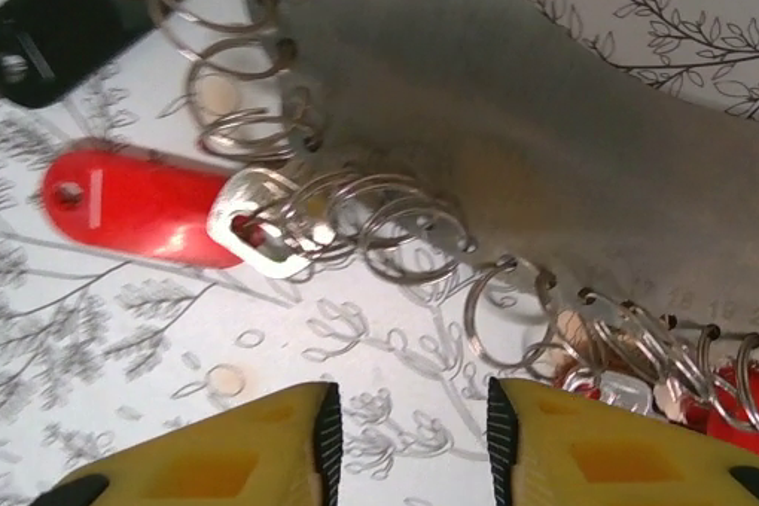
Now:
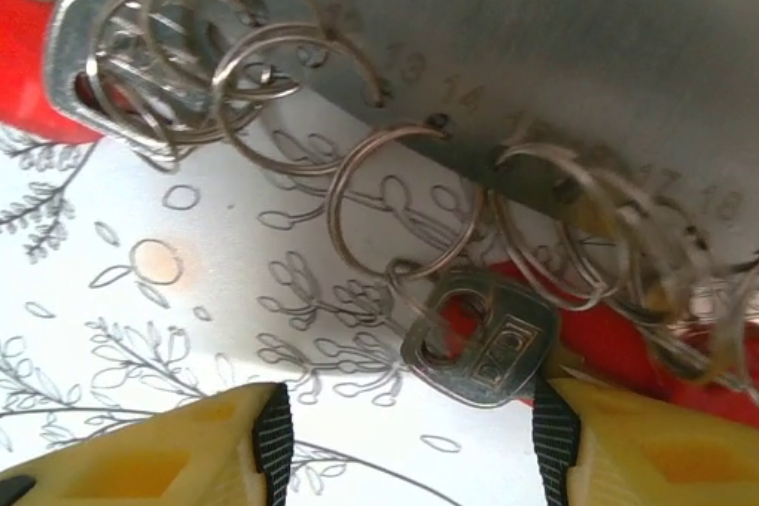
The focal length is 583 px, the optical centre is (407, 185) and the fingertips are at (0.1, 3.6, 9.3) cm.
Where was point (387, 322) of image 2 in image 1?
[386, 421]
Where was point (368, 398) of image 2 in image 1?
[368, 473]
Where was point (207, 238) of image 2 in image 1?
[264, 366]
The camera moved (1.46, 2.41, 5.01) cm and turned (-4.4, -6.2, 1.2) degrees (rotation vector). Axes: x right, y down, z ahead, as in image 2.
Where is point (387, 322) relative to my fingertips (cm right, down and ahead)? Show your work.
Match in image 1: (386, 421)
Lens distortion: small
With the camera's turn undone = (386, 421) rotated by (4.4, 6.2, -1.2) degrees = (453, 371)
Shift in x = 453 - 387 = 66 px
Pixels from centre = 453 - 407 = 46 px
Depth = (focal length * move right - pixels from centre * move ahead) / shift = (583 * 1.46 - 46 * 5.01) / 66 = (851.18 - 230.46) / 66 = 620.72 / 66 = 9.4 cm
Right of the camera = (x - centre x) * depth / focal length = (387 - 407) * 9.4 / 583 = -0.3 cm
Down from the camera = (y - centre y) * depth / focal length = (322 - 185) * 9.4 / 583 = 2.2 cm
Offset = (right, down, depth) - fingertips = (-0.3, 2.2, 9.4) - (0.1, 3.6, 9.3) = (-0.4, -1.4, 0.1) cm
Between the fingers? maybe
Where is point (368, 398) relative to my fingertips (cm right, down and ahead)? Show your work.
Match in image 1: (368, 473)
Lens distortion: small
With the camera's turn undone = (368, 473) rotated by (4.4, 6.2, -1.2) degrees = (437, 419)
Shift in x = 437 - 368 = 69 px
Pixels from centre = 437 - 407 = 30 px
Depth = (focal length * move right - pixels from centre * move ahead) / shift = (583 * 1.46 - 30 * 5.01) / 69 = (851.18 - 150.3) / 69 = 700.88 / 69 = 10.2 cm
Right of the camera = (x - centre x) * depth / focal length = (368 - 407) * 10.2 / 583 = -0.7 cm
Down from the camera = (y - centre y) * depth / focal length = (398 - 185) * 10.2 / 583 = 3.7 cm
Offset = (right, down, depth) - fingertips = (-0.7, 3.7, 10.2) - (0.1, 3.6, 9.3) = (-0.8, 0.1, 0.9) cm
Between the fingers? maybe
